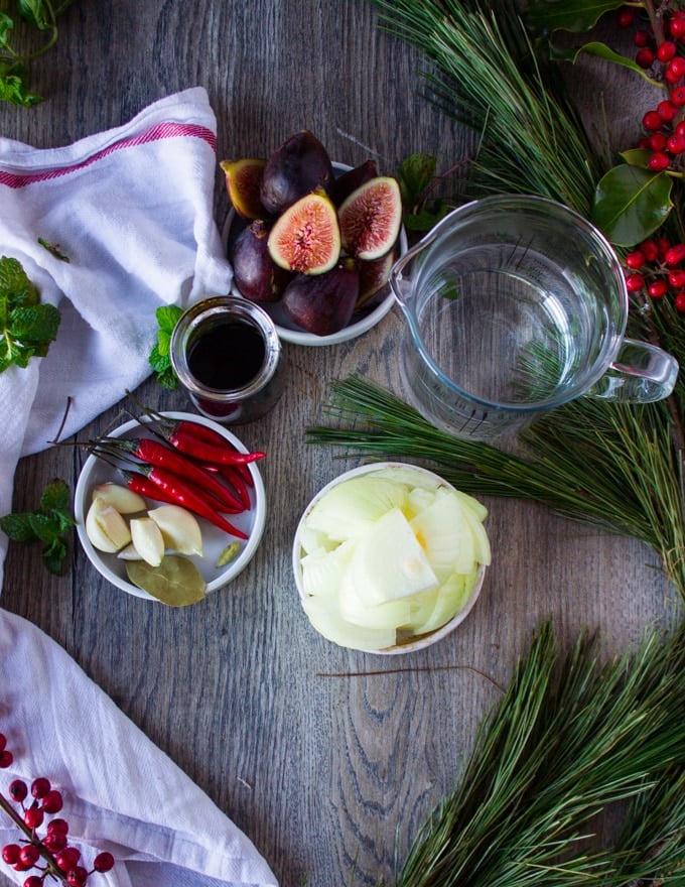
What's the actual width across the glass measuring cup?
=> The glass measuring cup measures 13.7 centimeters across.
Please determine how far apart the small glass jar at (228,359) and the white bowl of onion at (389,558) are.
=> The distance of the small glass jar at (228,359) from the white bowl of onion at (389,558) is about 15.0 centimeters.
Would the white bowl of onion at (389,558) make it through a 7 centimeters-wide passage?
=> no
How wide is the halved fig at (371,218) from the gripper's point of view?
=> The real width of the halved fig at (371,218) is roughly 3.5 centimeters.
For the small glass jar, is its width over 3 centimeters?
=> yes
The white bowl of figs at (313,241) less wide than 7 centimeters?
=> no
